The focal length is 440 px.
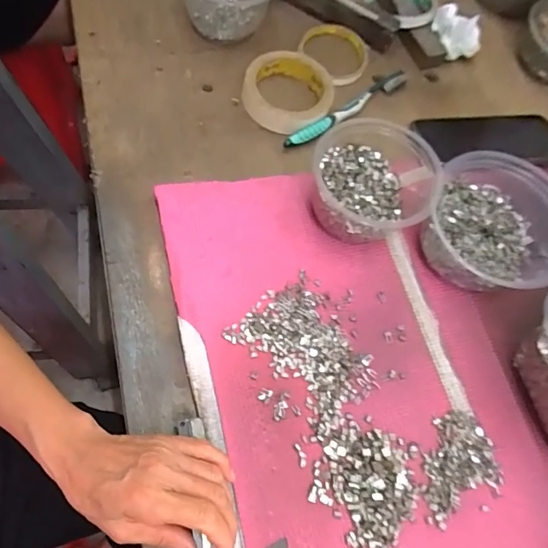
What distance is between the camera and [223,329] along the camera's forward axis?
0.394 m

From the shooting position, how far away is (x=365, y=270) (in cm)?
46.3

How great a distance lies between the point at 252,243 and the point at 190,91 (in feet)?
0.672

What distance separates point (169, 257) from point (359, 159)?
0.672 ft

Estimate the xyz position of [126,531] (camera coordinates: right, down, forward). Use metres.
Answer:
(-0.102, 0.181, 0.273)

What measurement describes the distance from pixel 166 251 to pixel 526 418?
36.1 cm

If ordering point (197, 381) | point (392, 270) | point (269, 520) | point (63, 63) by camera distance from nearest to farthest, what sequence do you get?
point (269, 520) < point (197, 381) < point (392, 270) < point (63, 63)

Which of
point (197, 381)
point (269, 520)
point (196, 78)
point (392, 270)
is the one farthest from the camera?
point (196, 78)

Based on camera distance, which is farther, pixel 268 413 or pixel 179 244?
pixel 179 244

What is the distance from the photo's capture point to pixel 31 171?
2.886 ft

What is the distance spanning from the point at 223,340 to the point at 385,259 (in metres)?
0.186

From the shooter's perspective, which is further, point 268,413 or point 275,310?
point 275,310

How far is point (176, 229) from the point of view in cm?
42.4

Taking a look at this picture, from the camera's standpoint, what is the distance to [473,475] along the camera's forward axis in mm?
391

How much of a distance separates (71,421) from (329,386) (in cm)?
22.1

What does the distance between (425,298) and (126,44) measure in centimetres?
42.3

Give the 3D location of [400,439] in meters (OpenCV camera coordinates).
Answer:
(0.103, 0.144, 0.390)

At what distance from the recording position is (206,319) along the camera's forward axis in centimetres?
39.4

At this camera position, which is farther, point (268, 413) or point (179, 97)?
point (179, 97)

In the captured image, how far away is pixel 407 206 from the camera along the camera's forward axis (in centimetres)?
48.6

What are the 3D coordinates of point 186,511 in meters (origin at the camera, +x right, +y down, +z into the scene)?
(-0.057, 0.153, 0.261)

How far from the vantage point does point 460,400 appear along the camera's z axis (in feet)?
1.401

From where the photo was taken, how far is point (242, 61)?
56.4 centimetres
